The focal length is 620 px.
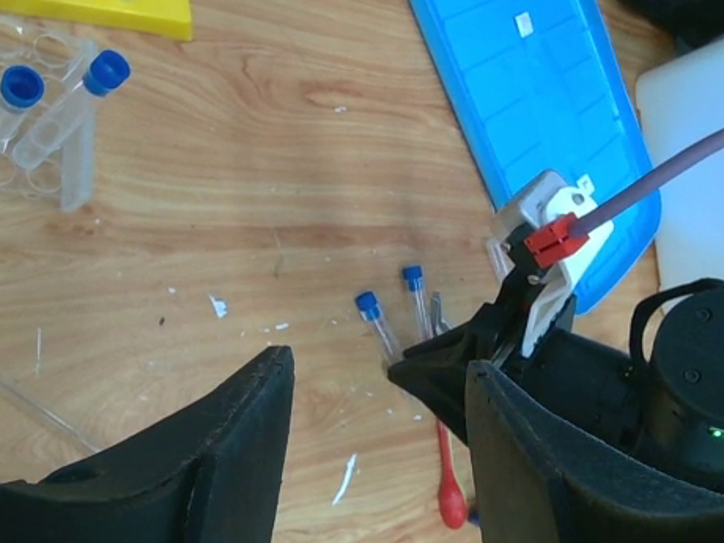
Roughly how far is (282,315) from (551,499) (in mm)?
310

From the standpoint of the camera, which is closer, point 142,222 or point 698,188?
point 142,222

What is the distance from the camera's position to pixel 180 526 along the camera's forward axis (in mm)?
71

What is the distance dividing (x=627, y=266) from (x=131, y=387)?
464 mm

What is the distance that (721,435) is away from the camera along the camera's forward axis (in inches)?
8.59

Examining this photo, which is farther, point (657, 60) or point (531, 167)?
point (657, 60)

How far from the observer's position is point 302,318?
38.1 centimetres

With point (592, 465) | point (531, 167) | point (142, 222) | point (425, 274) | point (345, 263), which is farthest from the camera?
point (531, 167)

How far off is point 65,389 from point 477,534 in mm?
311

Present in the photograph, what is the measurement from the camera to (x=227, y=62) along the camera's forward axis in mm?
368

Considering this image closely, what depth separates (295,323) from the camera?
1.238ft

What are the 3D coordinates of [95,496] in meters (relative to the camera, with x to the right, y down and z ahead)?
(-0.026, 0.022, 0.060)

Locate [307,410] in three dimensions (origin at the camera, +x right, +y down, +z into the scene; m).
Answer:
(-0.033, 0.085, 0.376)

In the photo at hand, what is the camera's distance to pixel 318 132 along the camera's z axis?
40.4 centimetres

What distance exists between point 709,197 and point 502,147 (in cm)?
25.0

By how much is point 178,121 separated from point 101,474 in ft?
0.987

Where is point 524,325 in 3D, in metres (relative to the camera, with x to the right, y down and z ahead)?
(0.080, 0.026, 0.301)

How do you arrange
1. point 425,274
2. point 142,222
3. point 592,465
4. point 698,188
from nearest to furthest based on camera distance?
point 592,465, point 142,222, point 425,274, point 698,188

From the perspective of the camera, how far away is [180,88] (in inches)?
13.69

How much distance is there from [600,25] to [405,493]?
479mm

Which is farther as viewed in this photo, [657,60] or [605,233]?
[657,60]

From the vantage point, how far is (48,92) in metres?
0.302

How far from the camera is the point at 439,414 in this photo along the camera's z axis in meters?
0.382
